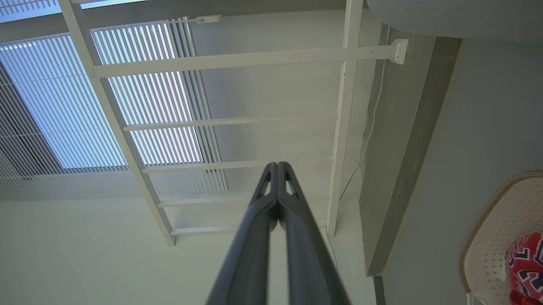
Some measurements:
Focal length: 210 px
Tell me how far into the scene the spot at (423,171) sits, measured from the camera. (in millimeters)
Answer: 695mm
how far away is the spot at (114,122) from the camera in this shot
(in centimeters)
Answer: 76.7cm
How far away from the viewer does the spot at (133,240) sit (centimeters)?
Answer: 110.5cm
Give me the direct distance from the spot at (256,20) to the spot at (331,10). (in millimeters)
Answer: 299mm
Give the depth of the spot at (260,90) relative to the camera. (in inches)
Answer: 37.1in
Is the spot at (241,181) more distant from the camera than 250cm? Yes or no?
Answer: no
